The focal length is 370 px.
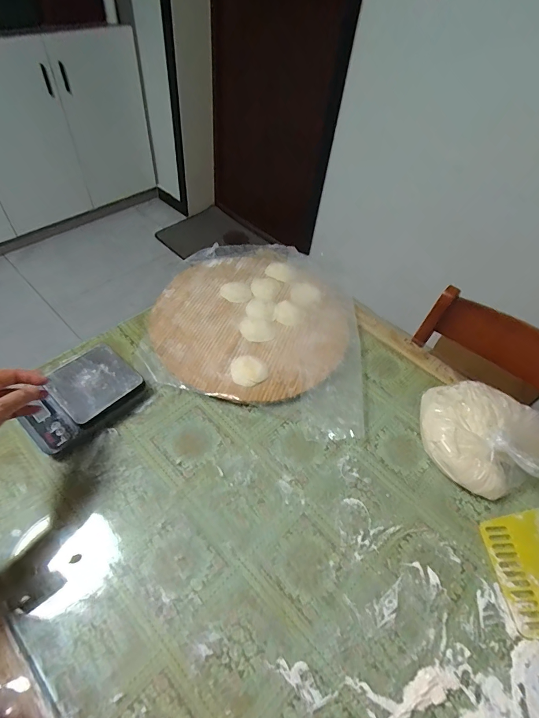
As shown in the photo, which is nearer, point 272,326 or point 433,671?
point 433,671

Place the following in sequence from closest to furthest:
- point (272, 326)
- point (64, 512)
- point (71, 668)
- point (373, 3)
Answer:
point (71, 668)
point (64, 512)
point (272, 326)
point (373, 3)

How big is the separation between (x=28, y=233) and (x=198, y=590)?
1.900 metres

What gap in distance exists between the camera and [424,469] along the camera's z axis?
620 mm

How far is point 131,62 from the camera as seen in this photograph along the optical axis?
5.787ft

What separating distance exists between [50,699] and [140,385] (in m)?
0.399

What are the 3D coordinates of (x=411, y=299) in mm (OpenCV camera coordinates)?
(615, -257, 1614)

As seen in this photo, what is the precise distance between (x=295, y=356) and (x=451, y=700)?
521 mm

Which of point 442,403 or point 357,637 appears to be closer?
point 357,637

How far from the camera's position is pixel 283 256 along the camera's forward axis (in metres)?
0.904

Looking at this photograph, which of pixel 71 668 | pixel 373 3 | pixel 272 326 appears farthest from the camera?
pixel 373 3

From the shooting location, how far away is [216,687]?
16.96 inches

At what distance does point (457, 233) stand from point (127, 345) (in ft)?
4.257

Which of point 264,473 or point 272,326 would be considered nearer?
point 264,473

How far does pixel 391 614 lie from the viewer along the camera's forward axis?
1.594 feet

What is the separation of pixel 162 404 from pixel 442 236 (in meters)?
1.318

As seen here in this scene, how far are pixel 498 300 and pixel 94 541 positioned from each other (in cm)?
151.6

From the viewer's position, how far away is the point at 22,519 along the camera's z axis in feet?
1.721

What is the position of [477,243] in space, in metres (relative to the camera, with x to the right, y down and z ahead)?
(0.787, -0.439, 1.410)

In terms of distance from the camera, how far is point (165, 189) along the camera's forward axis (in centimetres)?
222.6

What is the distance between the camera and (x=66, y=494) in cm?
54.8

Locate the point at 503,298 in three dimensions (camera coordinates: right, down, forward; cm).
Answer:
(88.8, -23.2, 141.5)

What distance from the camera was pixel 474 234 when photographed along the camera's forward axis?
1403 mm
